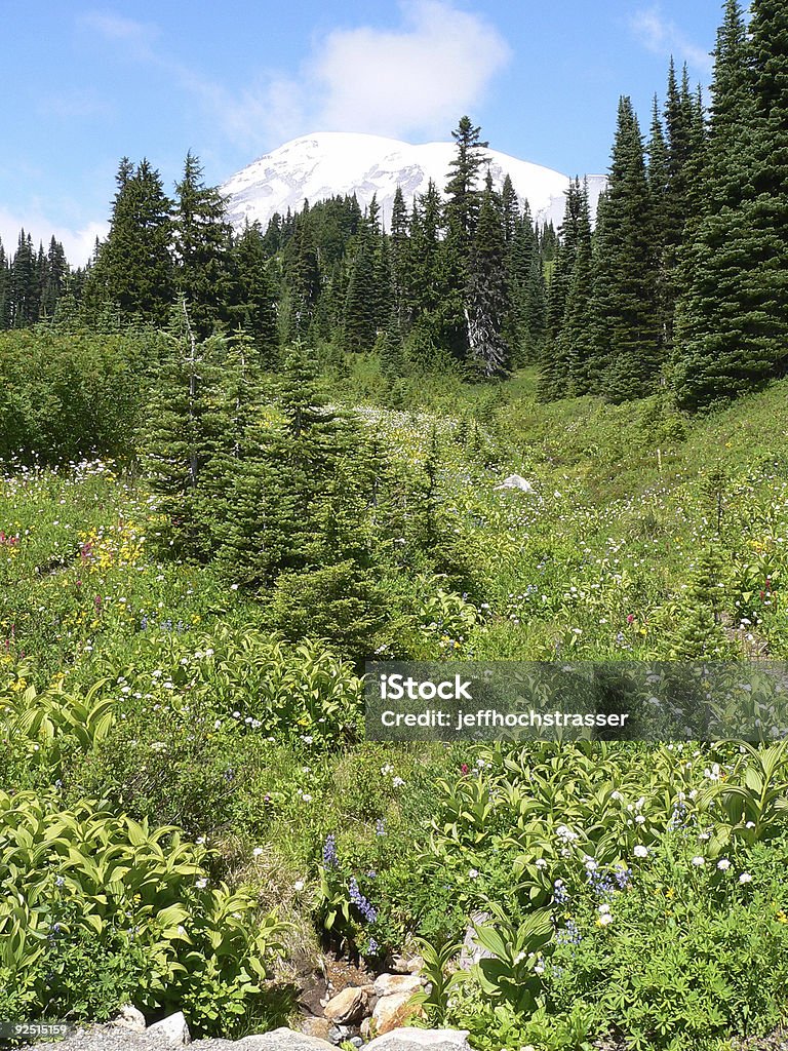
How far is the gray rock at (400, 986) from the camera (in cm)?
455.1
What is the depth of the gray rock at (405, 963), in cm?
475.4
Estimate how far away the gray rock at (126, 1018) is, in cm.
353.5
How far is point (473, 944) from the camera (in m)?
4.48
